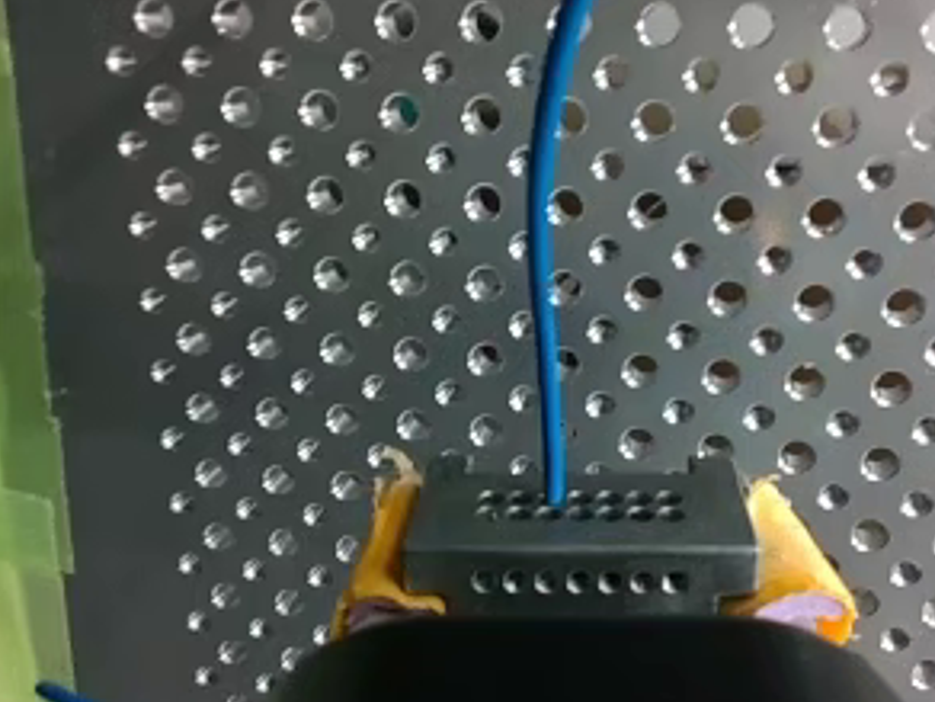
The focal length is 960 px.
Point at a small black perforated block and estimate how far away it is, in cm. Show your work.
Pixel: (648, 549)
Edges: (408, 536), (754, 536)
Apparent size = 754 − 408 = 346 px
True size ≈ 4.3 cm
Depth = focal length × true size ÷ apparent size = 960 × 4.3 ÷ 346 = 11.9 cm
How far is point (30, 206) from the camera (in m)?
0.25
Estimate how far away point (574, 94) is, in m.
0.22
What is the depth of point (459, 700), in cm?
7.8
